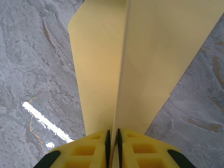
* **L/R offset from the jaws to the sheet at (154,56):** Right by 2.9 cm
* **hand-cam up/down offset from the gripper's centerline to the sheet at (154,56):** Up by 4.8 cm
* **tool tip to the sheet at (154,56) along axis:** 2.9 cm
